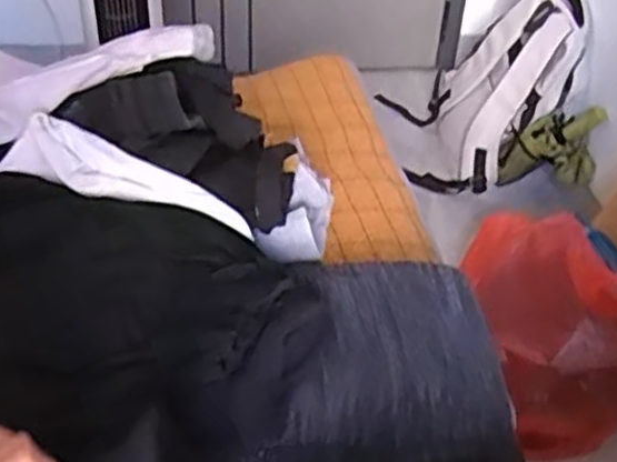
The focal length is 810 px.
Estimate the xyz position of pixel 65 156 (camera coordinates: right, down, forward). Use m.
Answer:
(-0.205, -0.063, 0.689)

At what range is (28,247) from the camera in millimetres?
669

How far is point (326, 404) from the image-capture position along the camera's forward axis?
0.594 metres

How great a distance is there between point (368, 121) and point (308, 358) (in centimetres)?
46.2

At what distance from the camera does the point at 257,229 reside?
0.752 meters

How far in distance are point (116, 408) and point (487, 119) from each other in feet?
4.215

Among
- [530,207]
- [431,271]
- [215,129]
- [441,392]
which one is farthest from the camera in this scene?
[530,207]

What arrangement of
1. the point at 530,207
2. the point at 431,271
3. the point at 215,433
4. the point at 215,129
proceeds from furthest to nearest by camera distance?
the point at 530,207, the point at 215,129, the point at 431,271, the point at 215,433

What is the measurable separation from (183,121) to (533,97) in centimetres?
107.9

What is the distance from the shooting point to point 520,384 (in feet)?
3.904

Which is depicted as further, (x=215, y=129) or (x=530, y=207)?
(x=530, y=207)

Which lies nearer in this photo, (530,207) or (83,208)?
(83,208)

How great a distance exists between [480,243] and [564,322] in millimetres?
282

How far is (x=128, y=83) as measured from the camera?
28.86 inches

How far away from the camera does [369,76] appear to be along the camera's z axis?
2084 millimetres

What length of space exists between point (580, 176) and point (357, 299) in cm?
112.9

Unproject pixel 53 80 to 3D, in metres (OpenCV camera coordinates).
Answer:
(-0.225, -0.133, 0.723)

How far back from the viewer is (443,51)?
2.186 m

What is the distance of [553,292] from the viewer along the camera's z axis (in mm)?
1201

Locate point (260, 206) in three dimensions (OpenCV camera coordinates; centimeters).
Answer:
(-4.3, -2.3, 73.8)

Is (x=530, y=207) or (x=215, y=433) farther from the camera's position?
(x=530, y=207)

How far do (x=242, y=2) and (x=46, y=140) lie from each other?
1.502 metres

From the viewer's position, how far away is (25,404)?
558 mm
